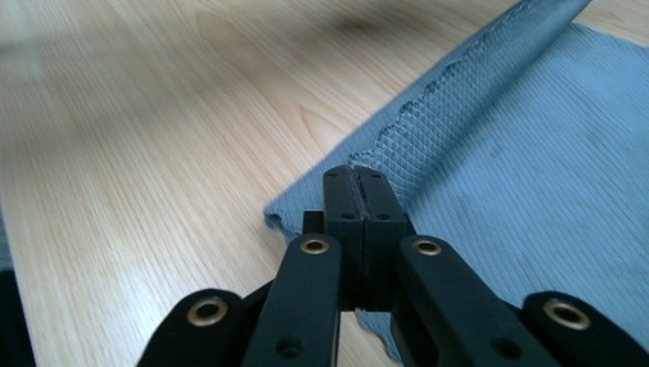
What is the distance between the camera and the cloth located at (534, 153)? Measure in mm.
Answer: 153 millimeters from the camera.
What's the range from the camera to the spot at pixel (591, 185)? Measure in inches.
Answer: The spot at pixel (591, 185) sits about 5.8 inches away.
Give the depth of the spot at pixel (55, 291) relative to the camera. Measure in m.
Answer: It's 0.123 meters away.
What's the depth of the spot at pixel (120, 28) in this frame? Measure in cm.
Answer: Maybe 22.3 centimeters.
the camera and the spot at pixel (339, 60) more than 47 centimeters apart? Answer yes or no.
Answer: No
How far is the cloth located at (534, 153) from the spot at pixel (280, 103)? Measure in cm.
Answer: Estimated: 12.7 centimeters.
